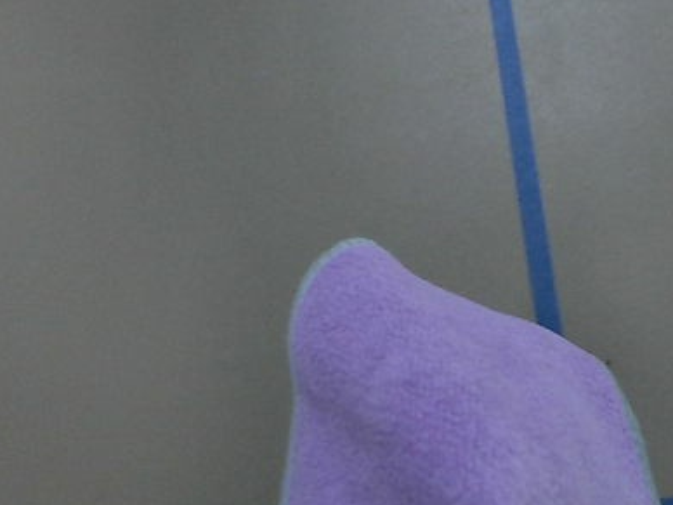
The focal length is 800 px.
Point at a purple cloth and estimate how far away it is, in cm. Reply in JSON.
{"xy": [453, 420], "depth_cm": 19.0}
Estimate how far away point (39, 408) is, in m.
0.329
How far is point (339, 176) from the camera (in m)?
0.351
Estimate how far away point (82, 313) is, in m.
0.339
